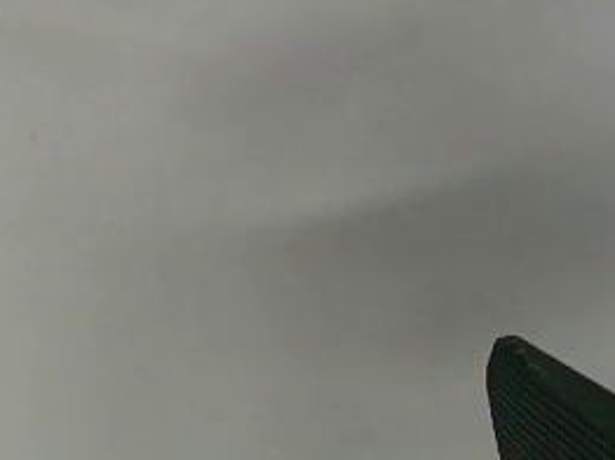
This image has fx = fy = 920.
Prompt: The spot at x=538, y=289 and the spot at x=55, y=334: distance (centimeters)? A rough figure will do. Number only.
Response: 12

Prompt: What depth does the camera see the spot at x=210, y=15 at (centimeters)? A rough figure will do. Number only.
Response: 21

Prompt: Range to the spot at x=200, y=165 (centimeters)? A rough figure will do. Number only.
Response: 22

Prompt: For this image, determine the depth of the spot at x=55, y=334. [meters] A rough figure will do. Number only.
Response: 0.24

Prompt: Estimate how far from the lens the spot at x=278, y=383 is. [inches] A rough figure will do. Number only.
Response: 9

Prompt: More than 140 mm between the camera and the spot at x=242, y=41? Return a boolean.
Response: True

